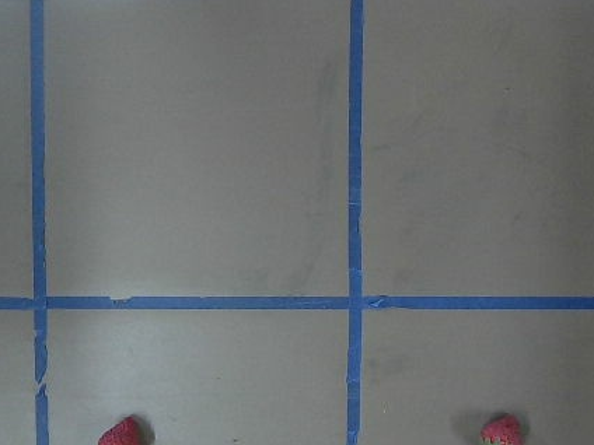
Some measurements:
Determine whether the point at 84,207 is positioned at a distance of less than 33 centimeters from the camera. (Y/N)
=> N.
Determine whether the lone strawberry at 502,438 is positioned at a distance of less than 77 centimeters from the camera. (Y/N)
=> Y.
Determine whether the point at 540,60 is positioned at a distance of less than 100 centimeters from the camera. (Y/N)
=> Y.
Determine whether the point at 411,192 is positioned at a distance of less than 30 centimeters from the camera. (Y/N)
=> N.
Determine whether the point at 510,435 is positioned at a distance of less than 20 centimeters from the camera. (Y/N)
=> N.
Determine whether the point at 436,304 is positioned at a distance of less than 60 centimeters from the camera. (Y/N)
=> Y.
